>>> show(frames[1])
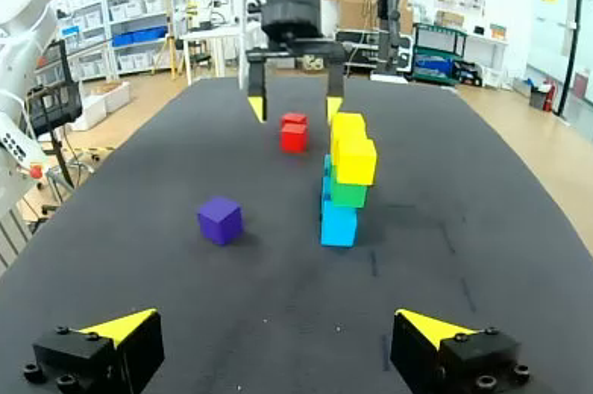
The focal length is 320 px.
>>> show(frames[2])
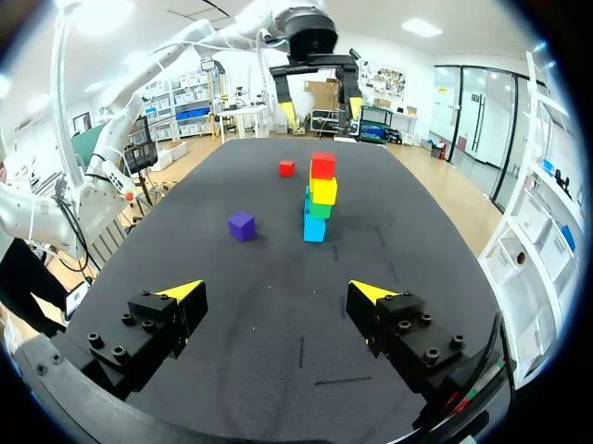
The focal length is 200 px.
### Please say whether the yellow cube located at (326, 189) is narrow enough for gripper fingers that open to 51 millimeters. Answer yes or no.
Yes

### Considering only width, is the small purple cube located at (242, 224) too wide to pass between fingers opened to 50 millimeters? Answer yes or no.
No

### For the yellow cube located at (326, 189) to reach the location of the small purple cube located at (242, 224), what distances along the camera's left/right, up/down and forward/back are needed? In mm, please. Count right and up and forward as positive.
-118, -48, +25

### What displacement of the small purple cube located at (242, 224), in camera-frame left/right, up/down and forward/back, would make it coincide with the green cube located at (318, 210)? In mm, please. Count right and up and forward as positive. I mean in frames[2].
+109, +20, -10

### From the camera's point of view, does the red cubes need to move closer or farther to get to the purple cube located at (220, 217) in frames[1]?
closer

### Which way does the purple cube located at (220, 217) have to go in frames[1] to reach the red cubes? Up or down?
up

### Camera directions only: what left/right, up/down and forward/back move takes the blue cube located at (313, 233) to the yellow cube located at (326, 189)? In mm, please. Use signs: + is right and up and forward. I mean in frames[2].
+13, +62, -30

